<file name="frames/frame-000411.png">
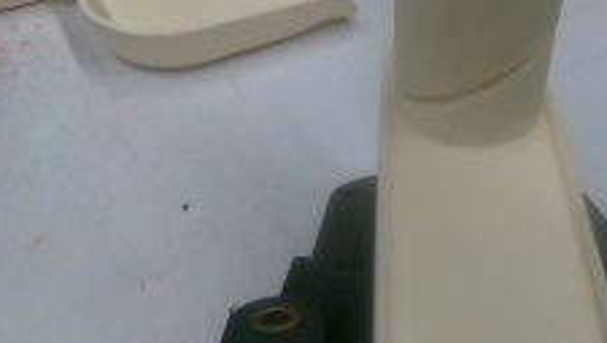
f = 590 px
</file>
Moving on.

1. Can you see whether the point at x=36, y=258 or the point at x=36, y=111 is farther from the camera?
the point at x=36, y=111
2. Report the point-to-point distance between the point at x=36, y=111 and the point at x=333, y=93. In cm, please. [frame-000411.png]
10.9cm
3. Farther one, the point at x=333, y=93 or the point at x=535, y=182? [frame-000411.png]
the point at x=333, y=93
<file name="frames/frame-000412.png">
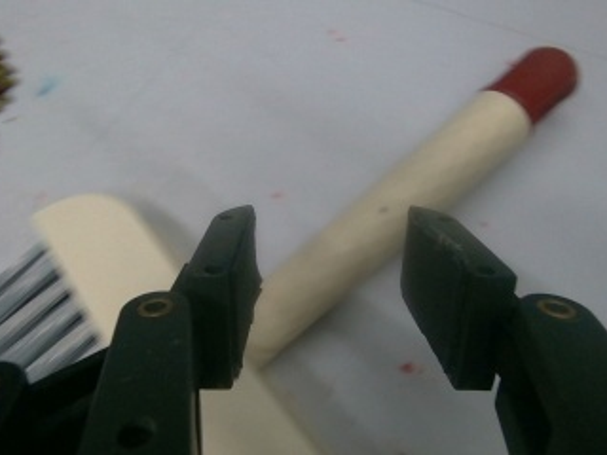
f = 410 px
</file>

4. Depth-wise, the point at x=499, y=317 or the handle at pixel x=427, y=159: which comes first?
the point at x=499, y=317
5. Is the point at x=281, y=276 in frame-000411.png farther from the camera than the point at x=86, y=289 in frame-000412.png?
yep
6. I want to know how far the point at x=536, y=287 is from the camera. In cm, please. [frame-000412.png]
13.5cm
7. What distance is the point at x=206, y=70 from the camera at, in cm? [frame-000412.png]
18.6cm
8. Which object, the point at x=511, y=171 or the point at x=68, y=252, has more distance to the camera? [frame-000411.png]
the point at x=68, y=252
